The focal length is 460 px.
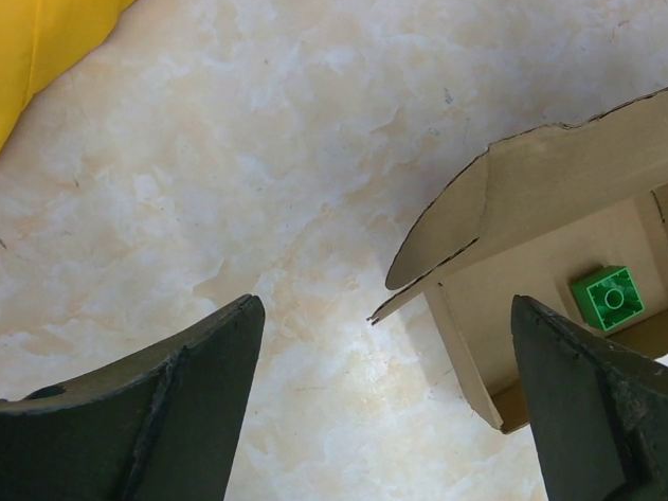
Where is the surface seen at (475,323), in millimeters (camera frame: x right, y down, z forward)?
(95, 49, 297)

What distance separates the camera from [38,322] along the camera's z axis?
298mm

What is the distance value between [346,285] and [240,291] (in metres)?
0.07

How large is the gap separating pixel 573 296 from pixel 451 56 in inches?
7.14

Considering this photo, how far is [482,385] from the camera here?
246mm

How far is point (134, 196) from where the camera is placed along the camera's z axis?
296 mm

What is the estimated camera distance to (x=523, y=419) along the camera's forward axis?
0.25 metres

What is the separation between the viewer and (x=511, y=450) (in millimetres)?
301

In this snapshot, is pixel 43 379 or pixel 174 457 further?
pixel 43 379

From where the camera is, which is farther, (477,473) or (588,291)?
(477,473)

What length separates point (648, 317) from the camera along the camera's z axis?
0.974ft

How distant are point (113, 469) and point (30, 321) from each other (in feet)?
0.89

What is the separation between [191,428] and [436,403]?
233 millimetres

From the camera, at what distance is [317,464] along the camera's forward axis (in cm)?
30.1

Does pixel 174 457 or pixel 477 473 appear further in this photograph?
pixel 477 473

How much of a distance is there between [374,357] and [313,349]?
0.04m

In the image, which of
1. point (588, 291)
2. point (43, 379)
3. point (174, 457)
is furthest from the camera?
point (43, 379)

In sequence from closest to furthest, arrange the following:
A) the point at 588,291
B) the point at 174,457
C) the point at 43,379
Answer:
the point at 174,457 < the point at 588,291 < the point at 43,379

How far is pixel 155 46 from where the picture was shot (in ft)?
0.96

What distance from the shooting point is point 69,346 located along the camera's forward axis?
0.30 metres

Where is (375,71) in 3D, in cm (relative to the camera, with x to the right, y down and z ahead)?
(2.7, -11.6, 29.4)

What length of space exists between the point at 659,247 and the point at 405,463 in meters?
0.23

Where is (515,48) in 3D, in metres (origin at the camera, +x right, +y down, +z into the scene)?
(0.122, -0.136, 0.294)
